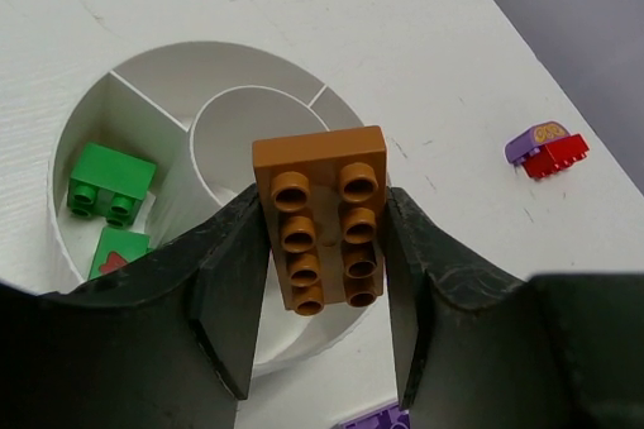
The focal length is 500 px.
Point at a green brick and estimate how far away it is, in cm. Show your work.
Location: (110, 181)
Edges: (71, 174), (143, 199)
Span in the image = √((143 - 71)² + (199 - 174)²) = 76 px
Actual span ≈ 3.1 cm
Depth = focal length · actual span / span in the image = 500 · 3.1 / 76 = 20.4 cm
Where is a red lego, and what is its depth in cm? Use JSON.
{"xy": [554, 156], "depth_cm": 44.0}
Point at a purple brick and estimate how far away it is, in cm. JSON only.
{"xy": [524, 146], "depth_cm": 44.4}
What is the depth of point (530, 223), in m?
0.428
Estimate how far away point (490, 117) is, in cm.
47.8
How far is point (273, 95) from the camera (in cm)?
21.0
